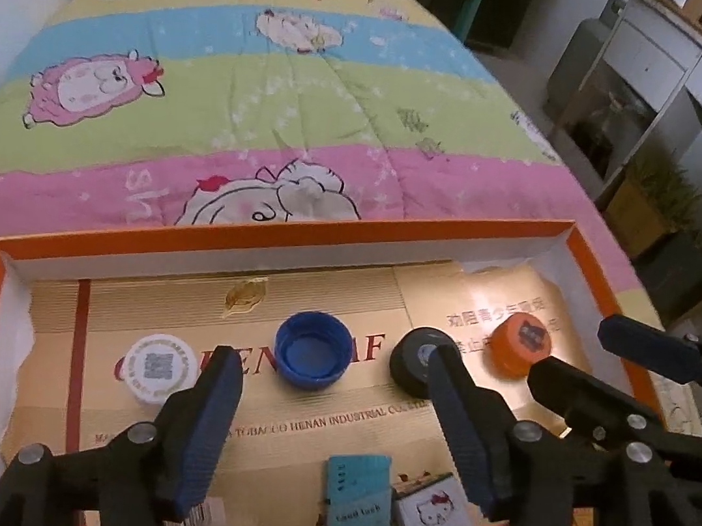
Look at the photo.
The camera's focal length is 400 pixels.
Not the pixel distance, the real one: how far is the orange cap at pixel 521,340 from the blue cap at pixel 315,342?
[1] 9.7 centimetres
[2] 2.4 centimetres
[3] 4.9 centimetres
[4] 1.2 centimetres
[1]

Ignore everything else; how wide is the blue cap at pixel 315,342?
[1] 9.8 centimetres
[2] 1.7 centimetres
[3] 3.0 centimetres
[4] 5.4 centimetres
[3]

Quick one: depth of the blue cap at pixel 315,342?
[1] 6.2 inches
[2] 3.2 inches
[1]

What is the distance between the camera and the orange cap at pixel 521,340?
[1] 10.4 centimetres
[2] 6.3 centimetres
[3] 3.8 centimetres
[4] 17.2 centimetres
[4]

